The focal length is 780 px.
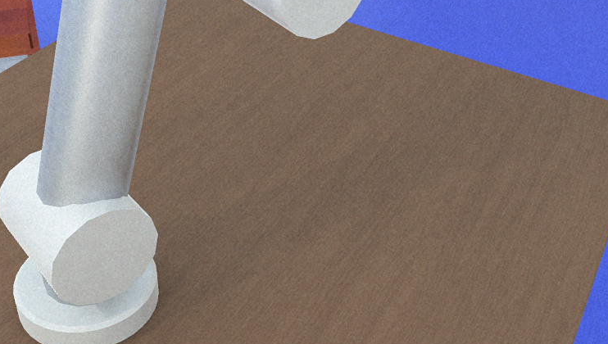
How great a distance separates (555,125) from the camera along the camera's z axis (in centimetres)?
108.3

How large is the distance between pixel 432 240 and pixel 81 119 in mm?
428

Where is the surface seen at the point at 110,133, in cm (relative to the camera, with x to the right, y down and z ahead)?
(-15.8, -3.2, 64.3)

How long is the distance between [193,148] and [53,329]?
1.112 feet

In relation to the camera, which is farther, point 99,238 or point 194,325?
point 194,325

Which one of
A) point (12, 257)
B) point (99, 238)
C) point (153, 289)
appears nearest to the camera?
point (99, 238)

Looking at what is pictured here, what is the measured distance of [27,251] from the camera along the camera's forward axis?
0.690 meters

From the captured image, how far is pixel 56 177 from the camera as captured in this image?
0.661 meters

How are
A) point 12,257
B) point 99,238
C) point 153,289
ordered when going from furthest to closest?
point 12,257 → point 153,289 → point 99,238

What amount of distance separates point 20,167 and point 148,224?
12.9cm

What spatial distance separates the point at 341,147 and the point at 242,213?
18.0cm

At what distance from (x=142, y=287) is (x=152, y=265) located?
30mm

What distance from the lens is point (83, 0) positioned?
59.1 cm

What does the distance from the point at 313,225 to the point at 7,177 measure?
1.103 ft

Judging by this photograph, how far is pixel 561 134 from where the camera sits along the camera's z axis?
1066 millimetres

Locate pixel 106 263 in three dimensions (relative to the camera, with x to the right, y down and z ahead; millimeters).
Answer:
(-174, 81, 694)

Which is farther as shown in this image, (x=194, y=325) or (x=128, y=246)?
(x=194, y=325)

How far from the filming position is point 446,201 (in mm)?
941

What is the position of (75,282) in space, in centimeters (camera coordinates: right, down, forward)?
(-19.8, 9.5, 68.2)

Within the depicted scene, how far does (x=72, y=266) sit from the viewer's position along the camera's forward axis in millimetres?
669

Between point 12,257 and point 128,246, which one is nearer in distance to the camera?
point 128,246

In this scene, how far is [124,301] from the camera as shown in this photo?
74.3 cm

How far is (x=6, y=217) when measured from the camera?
2.338 ft
